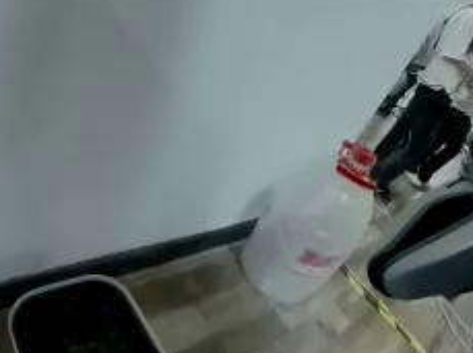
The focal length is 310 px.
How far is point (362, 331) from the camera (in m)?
1.039
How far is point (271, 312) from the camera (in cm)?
93.2
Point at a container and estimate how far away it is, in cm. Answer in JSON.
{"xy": [317, 221], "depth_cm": 78.9}
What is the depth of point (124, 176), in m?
0.558
